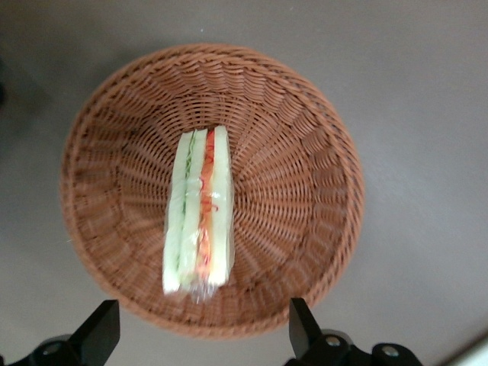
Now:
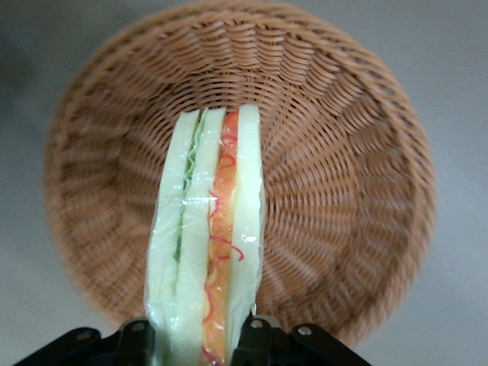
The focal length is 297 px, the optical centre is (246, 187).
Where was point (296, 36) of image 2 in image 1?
[252, 69]
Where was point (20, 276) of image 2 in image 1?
[34, 271]
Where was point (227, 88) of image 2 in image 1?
[204, 107]
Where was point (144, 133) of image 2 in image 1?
[139, 144]
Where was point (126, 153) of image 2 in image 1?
[125, 161]
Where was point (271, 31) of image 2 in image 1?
[233, 66]
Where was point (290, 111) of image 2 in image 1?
[254, 123]
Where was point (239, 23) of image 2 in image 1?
[209, 61]
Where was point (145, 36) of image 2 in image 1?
[139, 72]
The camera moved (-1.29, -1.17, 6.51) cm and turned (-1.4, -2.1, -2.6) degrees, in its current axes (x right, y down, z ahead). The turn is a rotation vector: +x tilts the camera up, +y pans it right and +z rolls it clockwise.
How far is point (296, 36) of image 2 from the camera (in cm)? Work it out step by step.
Same point in image 1: (252, 69)
Lens distortion: small
Corrected for the turn = (252, 69) rotated by (1.4, 2.1, 2.6) degrees = (269, 61)
Shift in x = 269 − 296 = -27 px
Pixels from centre = 269 − 246 = 23 px
Depth = (focal length × move right − pixels from centre × move ahead) ÷ shift = (297 × (-1.29) − 23 × 6.51) ÷ (-27) = (-383.13 − 149.73) ÷ (-27) = -532.86 ÷ (-27) = 19.7 cm
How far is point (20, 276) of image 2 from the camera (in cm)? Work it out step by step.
Same point in image 1: (34, 271)
Lens distortion: small
Corrected for the turn = (34, 271) rotated by (1.4, 2.1, 2.6) degrees = (48, 252)
Shift in x = 48 − 20 = 28 px
Pixels from centre = 48 − 246 = -198 px
Depth = (focal length × move right − pixels from centre × move ahead) ÷ shift = (297 × (-1.29) − (-198) × 6.51) ÷ 28 = (-383.13 − (-1288.98)) ÷ 28 = 905.85 ÷ 28 = 32.4 cm
